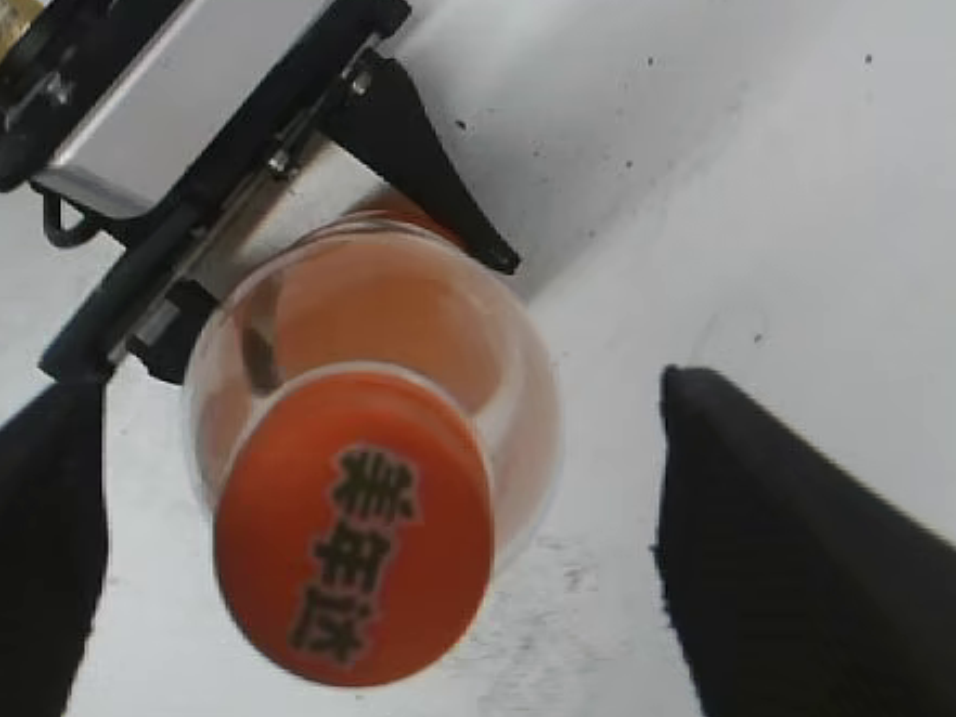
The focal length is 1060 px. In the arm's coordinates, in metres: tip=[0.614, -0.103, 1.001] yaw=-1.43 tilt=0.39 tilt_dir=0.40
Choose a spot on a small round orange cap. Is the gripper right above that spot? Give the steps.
Small round orange cap: at (352, 555)
Spot straight below the gripper: (385, 461)
Gap right in the image ≈ -0.002 m
Gap up in the image ≈ -0.005 m
Image right, in the arm's axes = (cos(yaw), sin(yaw)) = (cos(-1.43), sin(-1.43)) = (0.140, -0.990)
Image up, in the arm's axes = (-sin(yaw), cos(yaw)) = (0.990, 0.140)
Move = gap right · image right + gap up · image up = -0.002 · (0.140, -0.990) + (-0.005) · (0.990, 0.140) = (-0.005, 0.001) m
Target = tip + move = (0.614, -0.103) + (-0.005, 0.001) = (0.609, -0.102) m
Distance to move = √((-0.005)² + 0.001²) = 0.005 m
Lined up (within 0.02 m)? 0.005 < 0.02, so yes
